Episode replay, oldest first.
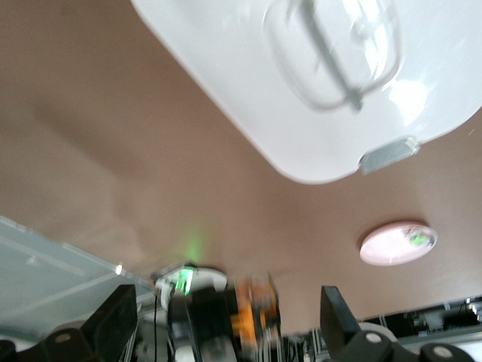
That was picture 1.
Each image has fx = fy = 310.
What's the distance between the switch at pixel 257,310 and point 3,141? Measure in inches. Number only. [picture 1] 20.3
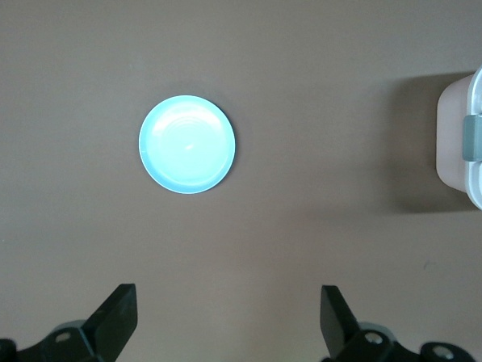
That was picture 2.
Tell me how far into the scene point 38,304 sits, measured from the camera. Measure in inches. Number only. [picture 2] 27.0
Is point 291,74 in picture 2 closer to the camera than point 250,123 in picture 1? no
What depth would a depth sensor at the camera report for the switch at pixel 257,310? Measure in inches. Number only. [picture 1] 13.2
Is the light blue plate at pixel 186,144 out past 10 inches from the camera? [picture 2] yes
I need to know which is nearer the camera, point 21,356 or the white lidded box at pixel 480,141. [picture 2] point 21,356
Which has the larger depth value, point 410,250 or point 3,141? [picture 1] point 410,250
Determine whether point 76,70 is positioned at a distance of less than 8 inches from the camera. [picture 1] no
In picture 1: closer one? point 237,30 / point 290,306 point 237,30
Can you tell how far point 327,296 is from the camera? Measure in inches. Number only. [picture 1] 5.4
